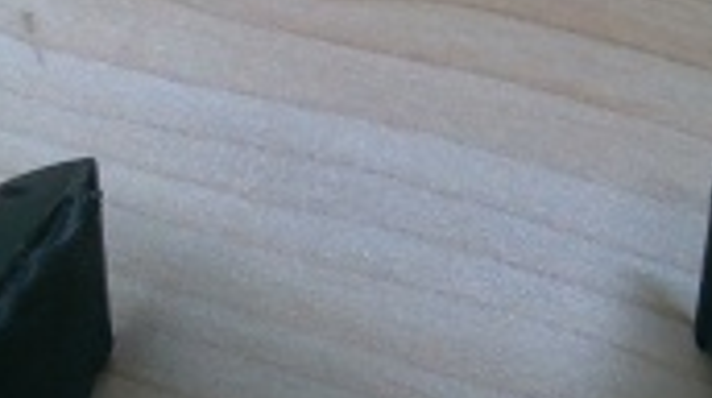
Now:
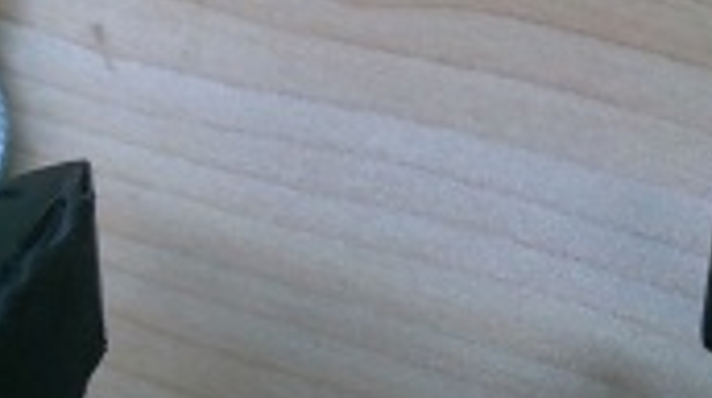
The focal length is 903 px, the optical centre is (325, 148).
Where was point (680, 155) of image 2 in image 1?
[682, 164]
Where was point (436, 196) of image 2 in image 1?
[408, 209]
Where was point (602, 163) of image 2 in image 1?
[595, 173]
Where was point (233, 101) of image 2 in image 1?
[179, 99]
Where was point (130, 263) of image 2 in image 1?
hidden
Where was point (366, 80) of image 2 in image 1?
[330, 78]
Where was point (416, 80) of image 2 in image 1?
[386, 79]
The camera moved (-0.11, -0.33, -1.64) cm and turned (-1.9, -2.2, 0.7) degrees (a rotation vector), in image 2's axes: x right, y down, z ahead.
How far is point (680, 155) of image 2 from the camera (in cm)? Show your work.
In image 1: (682, 164)
Lens distortion: small
With the camera's turn undone = (682, 164) rotated by (1.9, 2.2, -0.7) degrees = (723, 129)
Shift in x = 723 - 680 = 43 px
Pixels from centre = 723 - 325 = 398 px
Depth = (focal length · move right - pixels from centre · move ahead) / shift = (903 · (-0.11) - 398 · (-1.64)) / 43 = (-99.33 - (-652.72)) / 43 = 553.39 / 43 = 12.9 cm
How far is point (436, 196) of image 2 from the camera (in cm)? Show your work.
In image 1: (408, 209)
Lens distortion: small
With the camera's turn undone = (408, 209) rotated by (1.9, 2.2, -0.7) degrees = (443, 178)
Shift in y = 178 - 196 = -18 px
Pixels from centre = 178 - 148 = 30 px
Depth = (focal length · move down - pixels from centre · move ahead) / shift = (903 · (-0.33) - 30 · (-1.64)) / (-18) = (-297.99 - (-49.2)) / (-18) = -248.79 / (-18) = 13.8 cm
